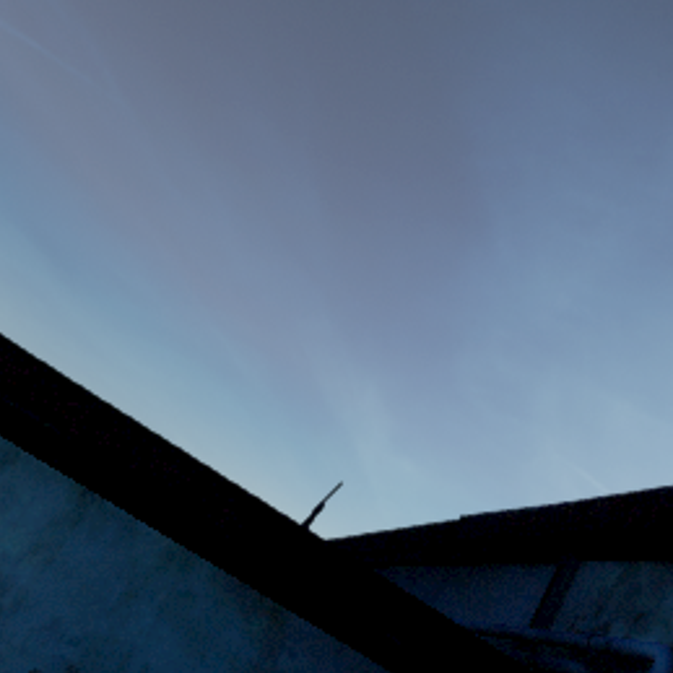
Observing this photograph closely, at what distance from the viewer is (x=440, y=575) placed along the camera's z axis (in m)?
4.53

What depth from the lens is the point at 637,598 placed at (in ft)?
9.14

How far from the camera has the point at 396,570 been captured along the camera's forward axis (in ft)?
17.3

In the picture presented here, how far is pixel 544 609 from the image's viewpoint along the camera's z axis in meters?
3.19

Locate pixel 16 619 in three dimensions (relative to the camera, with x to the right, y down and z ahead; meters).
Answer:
(-1.01, 0.90, 2.50)

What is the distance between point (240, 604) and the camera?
270 cm

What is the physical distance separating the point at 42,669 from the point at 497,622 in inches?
79.0

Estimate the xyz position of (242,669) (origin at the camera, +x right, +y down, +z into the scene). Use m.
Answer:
(-0.32, 1.13, 2.64)

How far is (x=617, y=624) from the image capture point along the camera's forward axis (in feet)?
9.14

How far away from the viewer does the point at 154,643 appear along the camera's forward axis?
102 inches

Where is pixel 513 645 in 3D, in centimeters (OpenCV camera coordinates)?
(75, 132, 331)

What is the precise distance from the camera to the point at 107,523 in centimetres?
266

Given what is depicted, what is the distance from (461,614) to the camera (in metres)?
3.96
